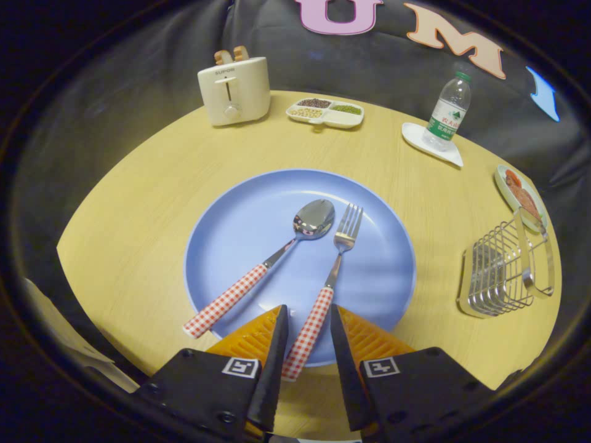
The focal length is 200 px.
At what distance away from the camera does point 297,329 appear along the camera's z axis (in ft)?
0.48

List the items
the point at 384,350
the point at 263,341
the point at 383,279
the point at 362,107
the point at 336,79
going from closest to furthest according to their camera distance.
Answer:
1. the point at 384,350
2. the point at 263,341
3. the point at 383,279
4. the point at 362,107
5. the point at 336,79

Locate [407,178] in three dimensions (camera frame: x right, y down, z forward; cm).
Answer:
(16.7, -7.8, 26.6)

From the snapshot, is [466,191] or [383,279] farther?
[466,191]

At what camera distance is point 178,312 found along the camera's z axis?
0.17m

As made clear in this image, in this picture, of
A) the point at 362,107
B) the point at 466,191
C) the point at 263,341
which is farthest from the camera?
the point at 362,107

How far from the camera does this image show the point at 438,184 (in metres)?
0.26

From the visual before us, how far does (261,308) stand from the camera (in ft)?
0.54

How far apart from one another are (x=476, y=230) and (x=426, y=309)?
166 millimetres

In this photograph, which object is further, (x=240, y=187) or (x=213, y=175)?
(x=213, y=175)

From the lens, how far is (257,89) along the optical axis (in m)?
0.30

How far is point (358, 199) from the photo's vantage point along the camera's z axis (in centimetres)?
21.8

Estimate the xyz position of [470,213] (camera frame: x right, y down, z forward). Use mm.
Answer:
(265, -18, 223)

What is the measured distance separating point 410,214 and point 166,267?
12.10 inches

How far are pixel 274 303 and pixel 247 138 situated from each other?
1.048 feet

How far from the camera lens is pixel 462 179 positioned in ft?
0.87

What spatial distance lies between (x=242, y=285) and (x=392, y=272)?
135 millimetres

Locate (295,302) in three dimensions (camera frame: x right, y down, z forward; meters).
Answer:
(-0.002, 0.083, 0.167)

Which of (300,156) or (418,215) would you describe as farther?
(300,156)

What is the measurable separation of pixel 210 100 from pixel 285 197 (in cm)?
30.2

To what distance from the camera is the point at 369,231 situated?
0.20 metres

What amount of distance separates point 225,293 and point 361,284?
0.12m

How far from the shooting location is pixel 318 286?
0.17 m
